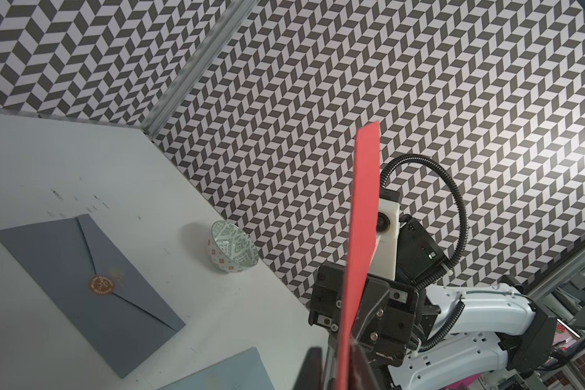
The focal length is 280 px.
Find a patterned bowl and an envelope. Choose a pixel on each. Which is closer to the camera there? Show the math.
Patterned bowl: at (232, 244), depth ~ 60.2 cm
Envelope: at (86, 275), depth ~ 37.3 cm
Compare the depths: 37.3 < 60.2
Closer: envelope
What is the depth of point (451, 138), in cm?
70.2
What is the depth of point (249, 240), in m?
0.644
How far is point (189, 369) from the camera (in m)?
0.393
